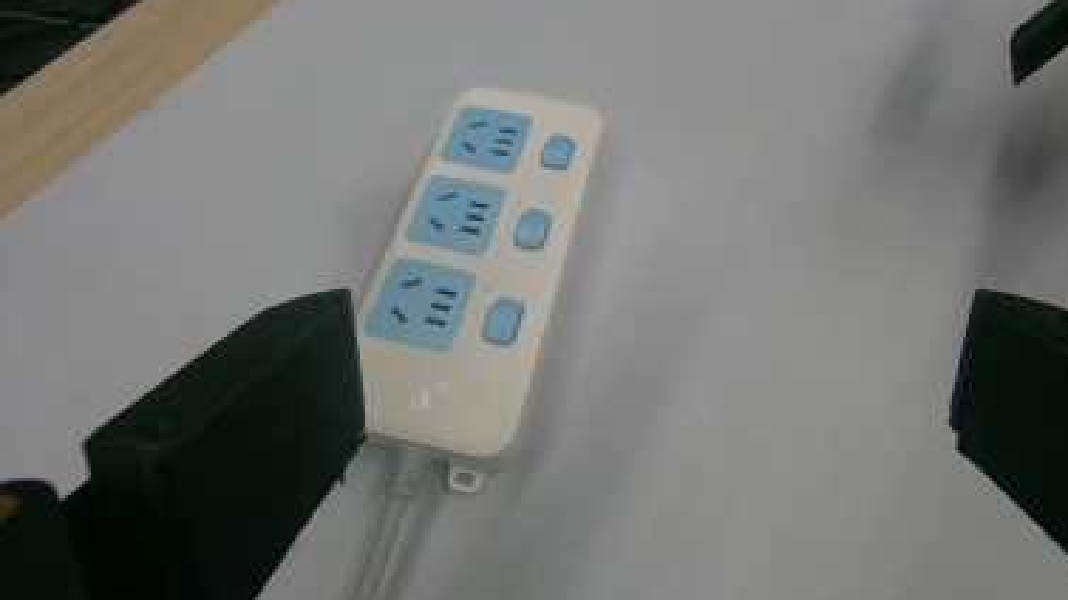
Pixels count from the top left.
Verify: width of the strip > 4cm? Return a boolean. True
